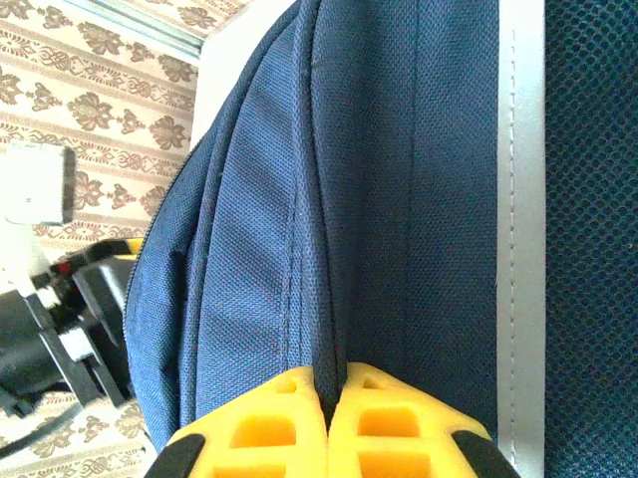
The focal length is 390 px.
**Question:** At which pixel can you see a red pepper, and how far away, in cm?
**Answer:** No red pepper in view

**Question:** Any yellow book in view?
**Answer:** Nope

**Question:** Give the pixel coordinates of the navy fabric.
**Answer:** [399, 179]

